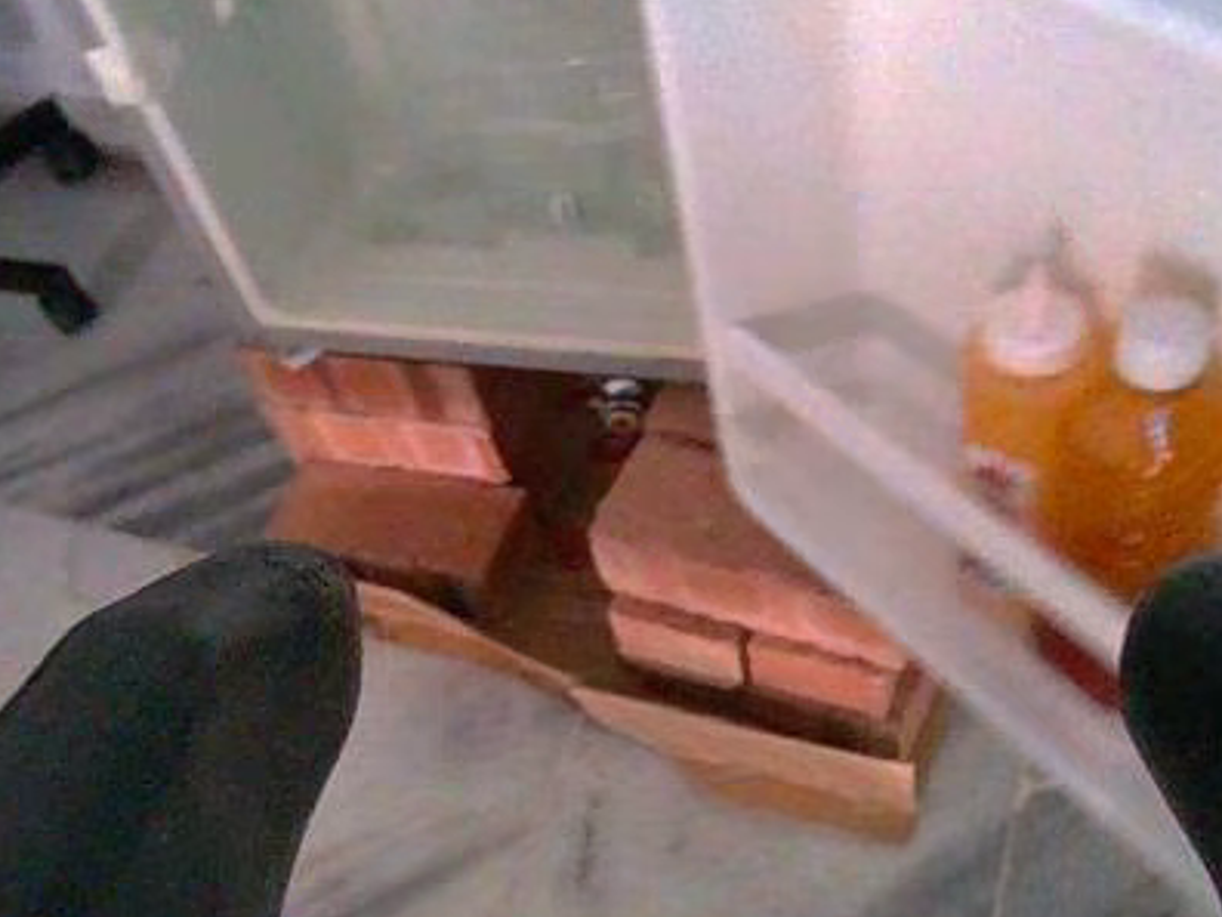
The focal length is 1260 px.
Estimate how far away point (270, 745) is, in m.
0.084
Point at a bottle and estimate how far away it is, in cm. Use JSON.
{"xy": [1035, 359], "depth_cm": 48.5}
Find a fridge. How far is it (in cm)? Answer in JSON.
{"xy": [711, 87], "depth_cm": 49.4}
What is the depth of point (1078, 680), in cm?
54.3
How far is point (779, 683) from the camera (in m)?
0.837
